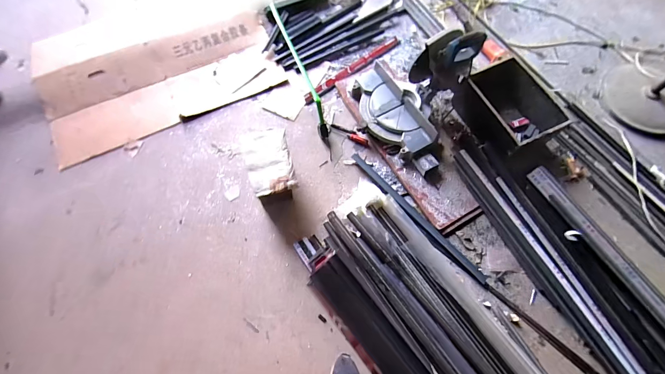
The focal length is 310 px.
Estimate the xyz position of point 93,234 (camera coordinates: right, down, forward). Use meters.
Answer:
(-0.979, 0.194, 1.284)

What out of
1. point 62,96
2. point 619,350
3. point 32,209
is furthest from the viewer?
point 62,96

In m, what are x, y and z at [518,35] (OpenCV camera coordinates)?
(0.948, -0.775, 1.601)

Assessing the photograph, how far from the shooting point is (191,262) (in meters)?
1.262

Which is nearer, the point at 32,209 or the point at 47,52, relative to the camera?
the point at 32,209

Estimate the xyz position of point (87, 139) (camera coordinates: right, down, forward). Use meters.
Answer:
(-1.094, -0.212, 1.400)

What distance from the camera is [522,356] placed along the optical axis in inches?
43.90

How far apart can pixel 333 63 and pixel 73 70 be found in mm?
1237

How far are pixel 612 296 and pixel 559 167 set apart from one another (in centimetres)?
52.5

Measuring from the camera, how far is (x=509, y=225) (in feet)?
4.124

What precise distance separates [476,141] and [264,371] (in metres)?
1.297

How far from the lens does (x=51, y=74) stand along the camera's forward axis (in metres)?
1.421

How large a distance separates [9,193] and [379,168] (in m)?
1.555

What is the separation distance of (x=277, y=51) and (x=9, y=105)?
1.218m

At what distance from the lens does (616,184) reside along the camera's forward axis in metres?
1.341

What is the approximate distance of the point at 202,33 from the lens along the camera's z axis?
5.134 ft

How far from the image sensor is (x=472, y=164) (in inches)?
51.69

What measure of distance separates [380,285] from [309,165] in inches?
23.52

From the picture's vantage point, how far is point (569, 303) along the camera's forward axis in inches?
46.17

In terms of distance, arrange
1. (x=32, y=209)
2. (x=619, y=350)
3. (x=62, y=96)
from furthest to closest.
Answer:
(x=62, y=96), (x=32, y=209), (x=619, y=350)

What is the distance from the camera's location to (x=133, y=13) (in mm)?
1697

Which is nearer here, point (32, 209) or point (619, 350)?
point (619, 350)

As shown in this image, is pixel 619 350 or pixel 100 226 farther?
pixel 100 226
